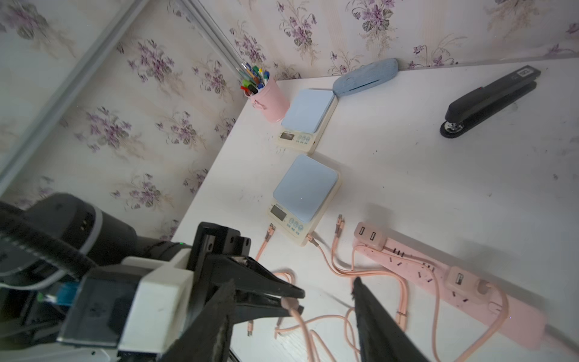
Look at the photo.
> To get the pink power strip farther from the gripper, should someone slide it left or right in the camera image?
right
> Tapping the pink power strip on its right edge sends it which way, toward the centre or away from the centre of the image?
toward the centre
